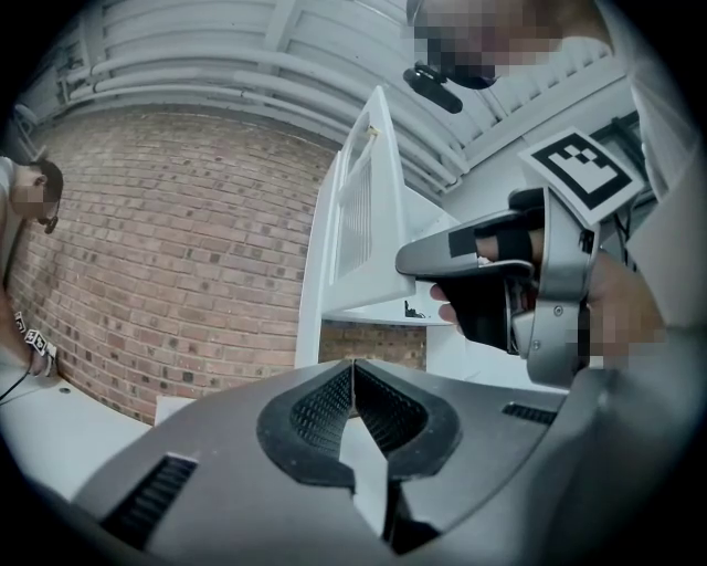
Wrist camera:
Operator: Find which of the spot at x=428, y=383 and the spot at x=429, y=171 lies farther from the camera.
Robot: The spot at x=429, y=171
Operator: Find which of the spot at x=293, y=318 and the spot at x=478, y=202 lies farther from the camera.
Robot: The spot at x=478, y=202
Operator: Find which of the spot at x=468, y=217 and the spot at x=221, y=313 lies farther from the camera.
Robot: The spot at x=468, y=217
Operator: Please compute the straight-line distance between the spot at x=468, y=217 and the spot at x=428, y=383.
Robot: Around 169.7 cm
